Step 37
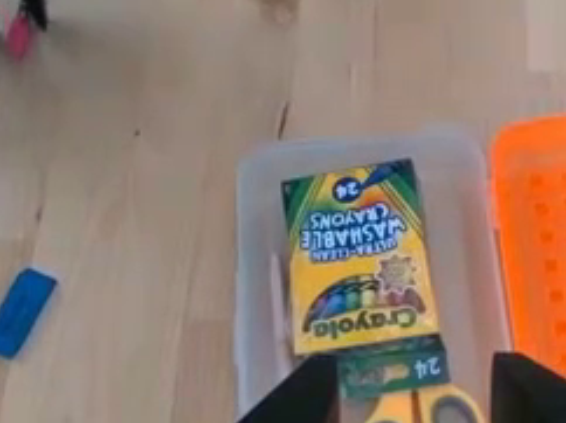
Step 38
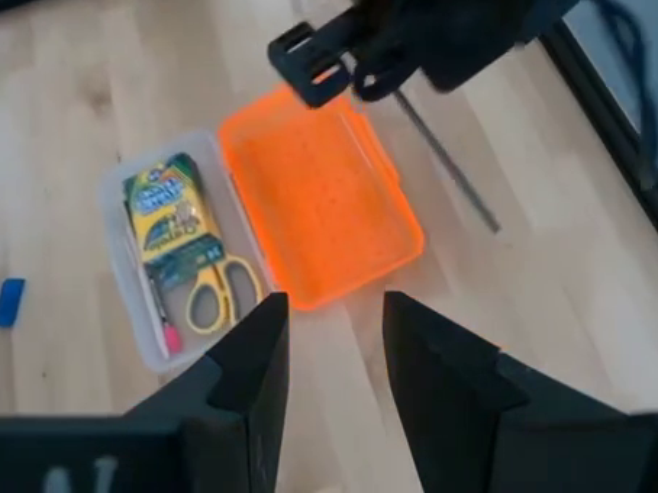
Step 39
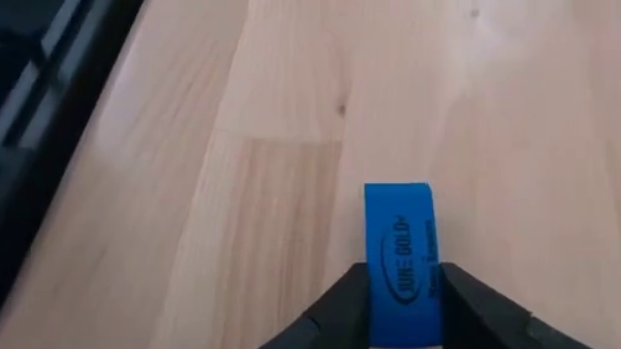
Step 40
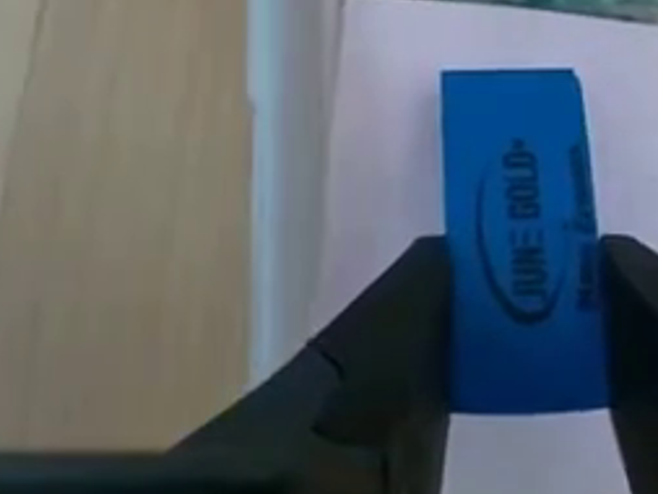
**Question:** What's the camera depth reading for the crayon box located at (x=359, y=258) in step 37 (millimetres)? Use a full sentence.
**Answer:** The depth at the crayon box located at (x=359, y=258) in step 37 is 378 millimetres.

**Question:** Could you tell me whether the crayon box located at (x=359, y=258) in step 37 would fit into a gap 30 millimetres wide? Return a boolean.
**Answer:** false

